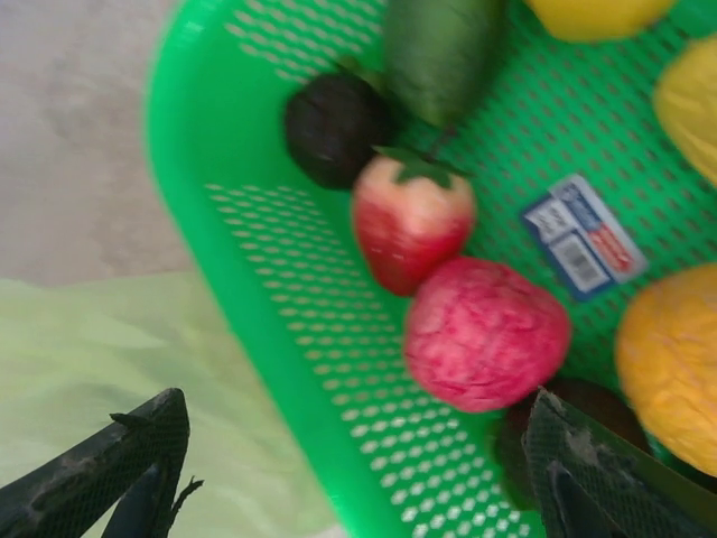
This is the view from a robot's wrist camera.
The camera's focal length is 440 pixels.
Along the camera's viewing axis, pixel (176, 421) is 8.6 cm out.
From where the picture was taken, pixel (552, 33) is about 19.0 cm away.
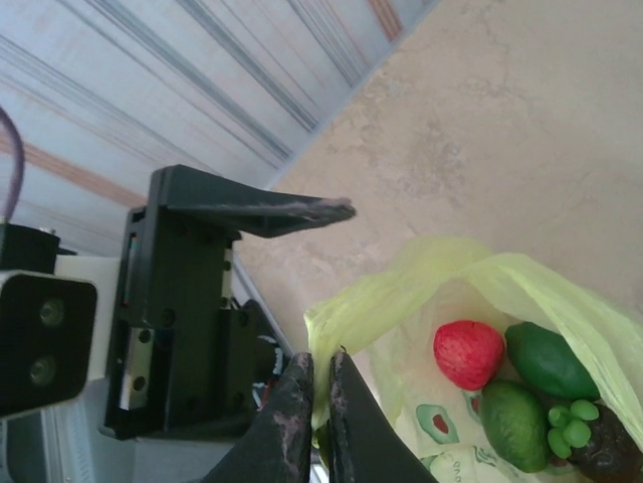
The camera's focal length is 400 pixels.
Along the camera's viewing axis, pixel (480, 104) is 53.5 cm out.
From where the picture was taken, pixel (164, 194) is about 16.2 cm away.
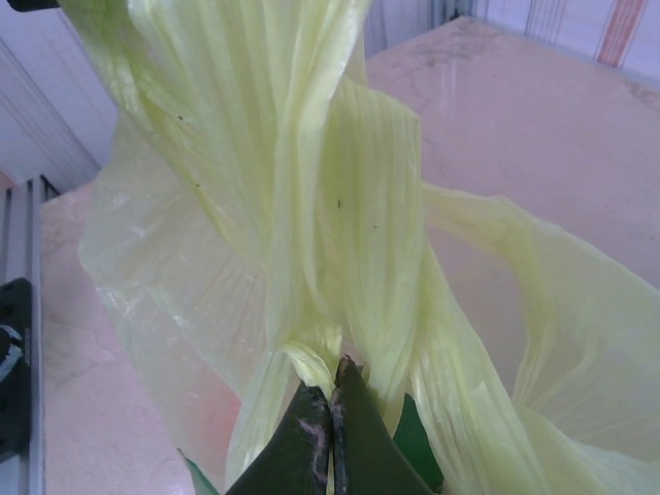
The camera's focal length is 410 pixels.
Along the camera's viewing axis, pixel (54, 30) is 49.8 cm out.
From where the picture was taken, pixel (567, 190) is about 38.9 cm away.
